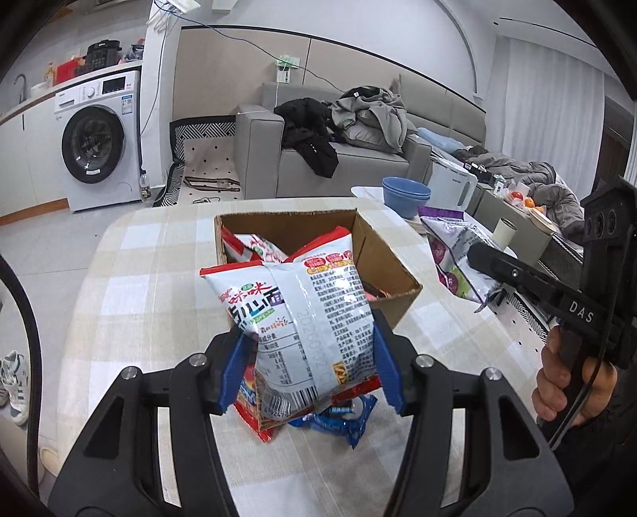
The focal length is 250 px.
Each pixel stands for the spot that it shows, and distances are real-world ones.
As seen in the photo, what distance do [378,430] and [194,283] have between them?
0.357 m

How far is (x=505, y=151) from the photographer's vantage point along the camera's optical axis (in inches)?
119.59

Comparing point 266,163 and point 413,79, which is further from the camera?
point 413,79

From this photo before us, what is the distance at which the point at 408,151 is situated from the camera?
203.8cm

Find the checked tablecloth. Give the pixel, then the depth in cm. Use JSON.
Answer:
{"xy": [159, 278], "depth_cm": 37.1}

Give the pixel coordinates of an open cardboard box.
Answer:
(382, 253)

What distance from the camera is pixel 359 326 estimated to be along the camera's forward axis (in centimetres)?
10.8

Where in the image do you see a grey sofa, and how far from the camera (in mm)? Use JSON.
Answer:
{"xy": [358, 159], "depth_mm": 1659}

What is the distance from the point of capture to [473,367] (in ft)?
1.061

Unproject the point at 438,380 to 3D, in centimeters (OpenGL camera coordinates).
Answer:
(4.1, -4.2, -6.4)

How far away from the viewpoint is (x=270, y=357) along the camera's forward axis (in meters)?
0.098

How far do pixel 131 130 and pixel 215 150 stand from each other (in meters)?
0.910

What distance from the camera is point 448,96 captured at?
2.503 meters

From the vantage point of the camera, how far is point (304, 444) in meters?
0.216

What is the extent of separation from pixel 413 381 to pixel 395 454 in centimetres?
25.8

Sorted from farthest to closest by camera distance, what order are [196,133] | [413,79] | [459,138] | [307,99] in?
1. [459,138]
2. [413,79]
3. [196,133]
4. [307,99]

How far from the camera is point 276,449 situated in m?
0.205

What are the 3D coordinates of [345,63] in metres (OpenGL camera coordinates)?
(0.323, 1.793, -1.843)

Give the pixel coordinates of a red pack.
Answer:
(254, 417)

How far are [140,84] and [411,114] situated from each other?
9.075 feet

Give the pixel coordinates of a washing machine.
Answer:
[99,139]

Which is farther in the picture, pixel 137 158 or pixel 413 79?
pixel 413 79
